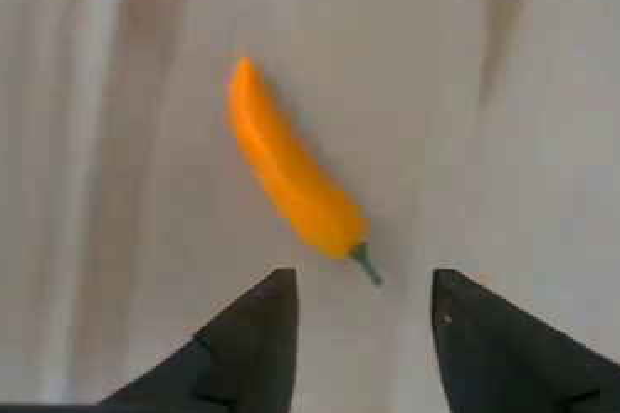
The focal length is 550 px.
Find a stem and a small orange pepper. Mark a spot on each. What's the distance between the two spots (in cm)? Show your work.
Stem: at (360, 254), depth ≈ 14.7 cm
Small orange pepper: at (315, 205), depth ≈ 13.4 cm
Difference across the image ≈ 1.8 cm
Depth difference = 14.7 - 13.4 = 1.3 cm
Straight-line distance = √(difference across the image² + depth difference²) = √(1.8² + 1.3²) = 2.2 cm
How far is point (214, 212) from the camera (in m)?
0.14
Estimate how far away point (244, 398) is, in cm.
6.0
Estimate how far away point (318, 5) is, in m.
0.15
